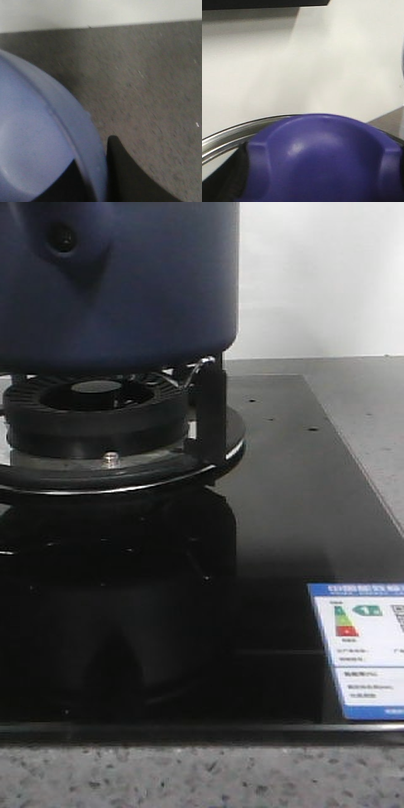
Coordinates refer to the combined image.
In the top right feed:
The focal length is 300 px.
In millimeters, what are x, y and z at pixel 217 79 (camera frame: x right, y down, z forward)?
(-123, -32, 442)

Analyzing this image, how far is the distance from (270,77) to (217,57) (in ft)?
0.32

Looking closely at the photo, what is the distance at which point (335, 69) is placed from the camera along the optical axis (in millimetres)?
592

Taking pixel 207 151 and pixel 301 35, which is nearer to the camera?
pixel 207 151

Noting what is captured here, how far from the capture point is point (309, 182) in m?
0.10

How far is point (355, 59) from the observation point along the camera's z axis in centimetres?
61.9

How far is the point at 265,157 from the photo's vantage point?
0.10 meters

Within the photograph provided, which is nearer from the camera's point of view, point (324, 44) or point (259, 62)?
point (259, 62)

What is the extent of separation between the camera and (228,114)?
1.550ft

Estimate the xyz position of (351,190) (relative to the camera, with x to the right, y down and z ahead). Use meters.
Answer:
(0.016, 0.029, 0.101)

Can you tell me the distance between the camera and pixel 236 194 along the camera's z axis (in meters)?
0.08

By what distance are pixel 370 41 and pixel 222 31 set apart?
329mm

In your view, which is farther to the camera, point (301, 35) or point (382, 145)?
point (301, 35)

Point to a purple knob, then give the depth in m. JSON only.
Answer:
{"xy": [323, 179], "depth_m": 0.104}

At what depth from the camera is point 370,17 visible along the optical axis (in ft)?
1.99

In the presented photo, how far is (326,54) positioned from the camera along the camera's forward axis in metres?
0.56

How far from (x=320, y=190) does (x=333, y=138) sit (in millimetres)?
21

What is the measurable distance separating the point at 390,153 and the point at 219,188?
0.179 ft
